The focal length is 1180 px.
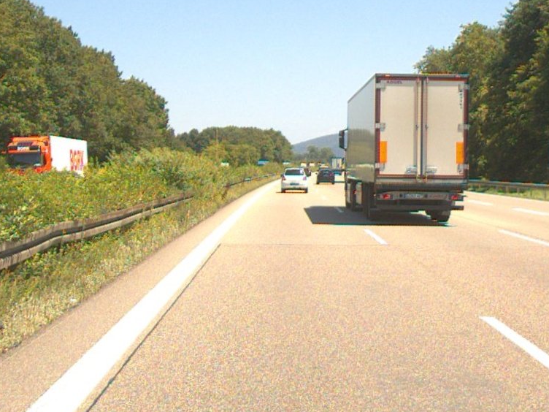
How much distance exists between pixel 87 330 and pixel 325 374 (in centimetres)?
320

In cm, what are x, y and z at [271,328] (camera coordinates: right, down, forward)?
(-3, 112, 1143)

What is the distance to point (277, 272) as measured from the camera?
57.2 ft

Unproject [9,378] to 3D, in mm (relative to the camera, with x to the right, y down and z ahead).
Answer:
(-1901, 1178, 8553)

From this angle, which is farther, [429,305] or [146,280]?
[146,280]

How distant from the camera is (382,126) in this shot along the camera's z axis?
3100 cm

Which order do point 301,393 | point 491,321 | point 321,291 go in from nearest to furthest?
point 301,393, point 491,321, point 321,291

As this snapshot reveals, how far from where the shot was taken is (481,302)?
1362 centimetres

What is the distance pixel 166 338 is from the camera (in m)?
10.6

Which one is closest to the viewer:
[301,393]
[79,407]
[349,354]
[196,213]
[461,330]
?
[79,407]

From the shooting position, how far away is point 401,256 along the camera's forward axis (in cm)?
2057

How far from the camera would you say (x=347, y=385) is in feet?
27.5

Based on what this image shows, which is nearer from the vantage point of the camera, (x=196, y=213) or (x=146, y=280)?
(x=146, y=280)

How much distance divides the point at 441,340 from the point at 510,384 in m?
2.33

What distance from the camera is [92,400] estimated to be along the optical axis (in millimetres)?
7874

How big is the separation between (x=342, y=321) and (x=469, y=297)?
2886mm

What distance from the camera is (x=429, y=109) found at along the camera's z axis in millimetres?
31310

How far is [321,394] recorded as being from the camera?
26.4ft

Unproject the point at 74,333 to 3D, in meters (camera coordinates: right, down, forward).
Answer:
(-1.81, 1.10, 10.82)

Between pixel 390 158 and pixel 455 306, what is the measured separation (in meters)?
18.3

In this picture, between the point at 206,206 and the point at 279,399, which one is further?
the point at 206,206

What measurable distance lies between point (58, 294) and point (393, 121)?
19.2 meters

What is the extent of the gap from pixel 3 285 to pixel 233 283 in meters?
3.69
